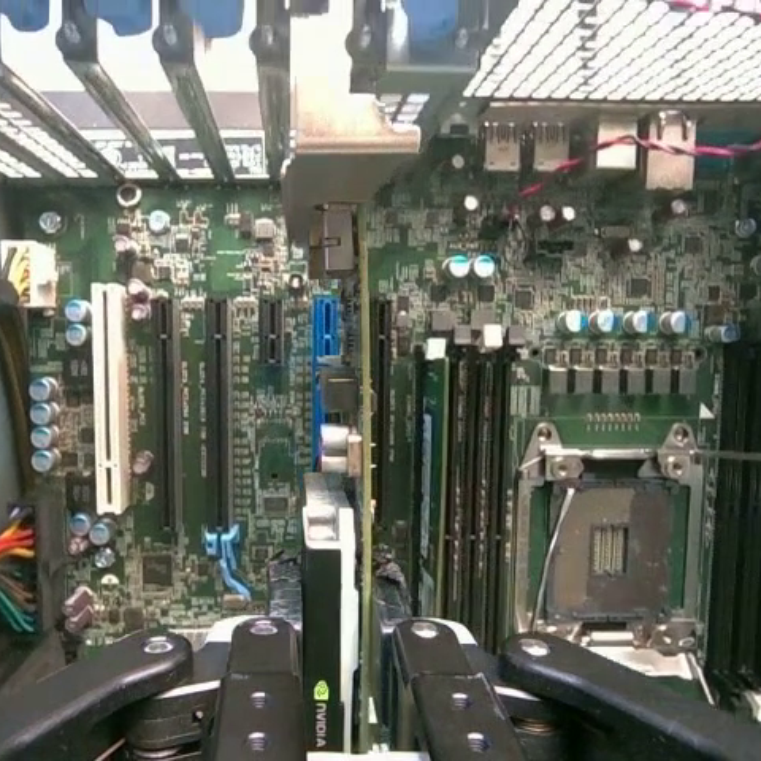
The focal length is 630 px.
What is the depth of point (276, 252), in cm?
24.2
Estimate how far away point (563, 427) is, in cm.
24.8
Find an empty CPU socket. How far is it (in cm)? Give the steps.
Position in the image: (604, 547)
Opposite edges: (615, 482), (615, 620)
Size in pixels = 620 - 482 = 138 px
True size ≈ 5.7 cm
Distance from the camera = focal length * true size / size in pixels = 630 * 5.7 / 138 = 26.0 cm
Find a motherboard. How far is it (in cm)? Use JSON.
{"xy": [257, 460], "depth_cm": 24.8}
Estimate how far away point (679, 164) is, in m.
0.212
